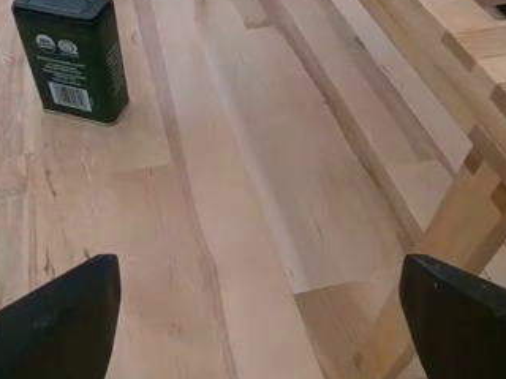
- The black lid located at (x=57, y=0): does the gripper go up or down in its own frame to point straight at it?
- Up
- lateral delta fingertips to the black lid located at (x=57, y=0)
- 109 millimetres to the left
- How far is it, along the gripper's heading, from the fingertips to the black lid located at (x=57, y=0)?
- Roughly 243 millimetres
